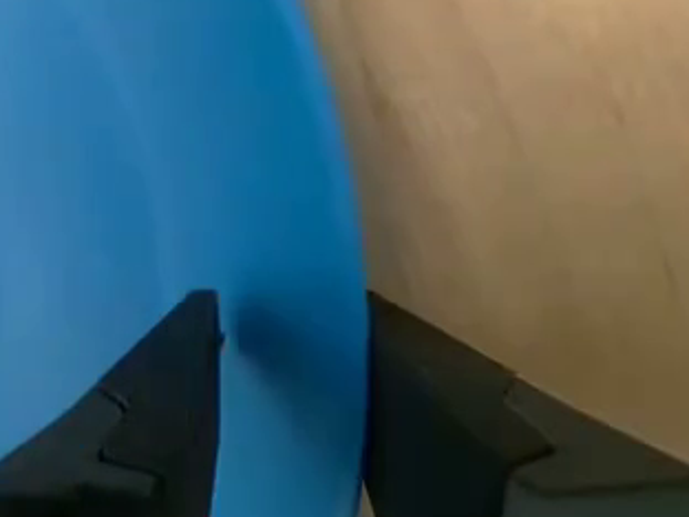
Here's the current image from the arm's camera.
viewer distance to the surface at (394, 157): 4.1in
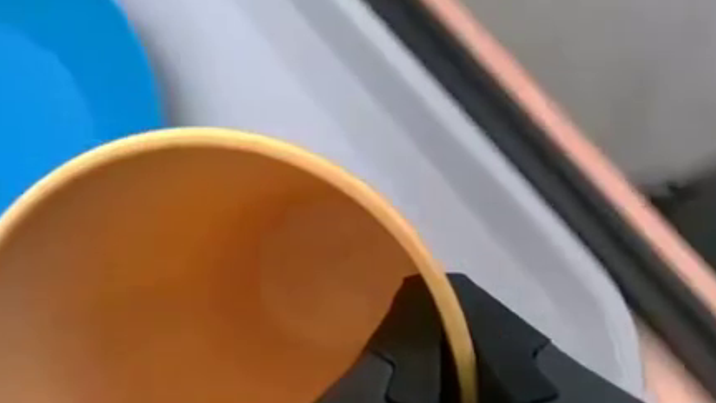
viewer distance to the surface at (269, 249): 5.8in
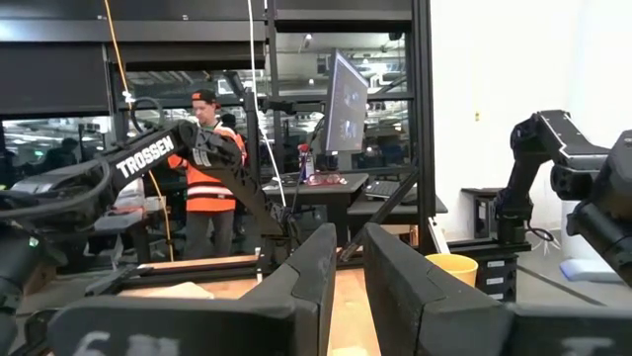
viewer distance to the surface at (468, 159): 124.2in
